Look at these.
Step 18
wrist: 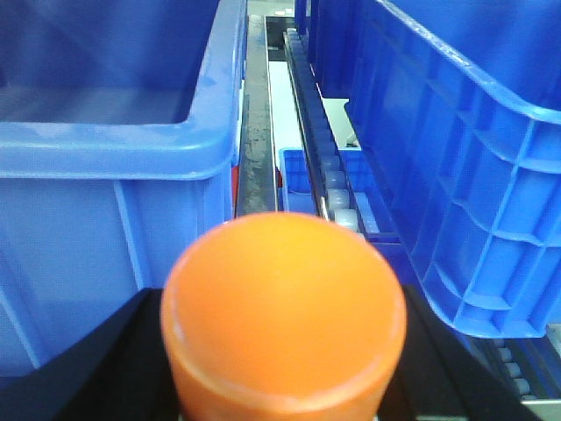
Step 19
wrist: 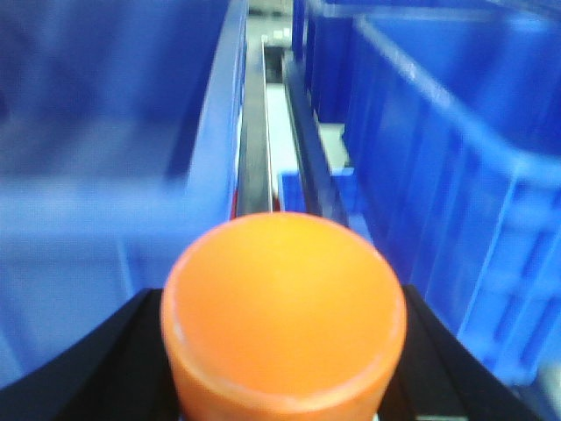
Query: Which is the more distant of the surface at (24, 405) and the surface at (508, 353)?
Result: surface at (508, 353)
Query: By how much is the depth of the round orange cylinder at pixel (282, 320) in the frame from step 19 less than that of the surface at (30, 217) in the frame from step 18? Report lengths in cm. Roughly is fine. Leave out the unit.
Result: 10
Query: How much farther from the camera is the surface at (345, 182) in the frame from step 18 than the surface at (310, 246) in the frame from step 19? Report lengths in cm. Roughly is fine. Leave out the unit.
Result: 34
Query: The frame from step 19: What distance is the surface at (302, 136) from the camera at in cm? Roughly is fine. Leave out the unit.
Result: 55
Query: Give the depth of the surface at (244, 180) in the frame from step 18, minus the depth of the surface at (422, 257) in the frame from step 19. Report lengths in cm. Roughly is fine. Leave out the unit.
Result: 10
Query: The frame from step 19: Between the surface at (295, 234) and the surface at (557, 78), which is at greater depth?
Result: surface at (557, 78)
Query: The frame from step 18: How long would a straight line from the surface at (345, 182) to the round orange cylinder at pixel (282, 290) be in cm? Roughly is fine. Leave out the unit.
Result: 36
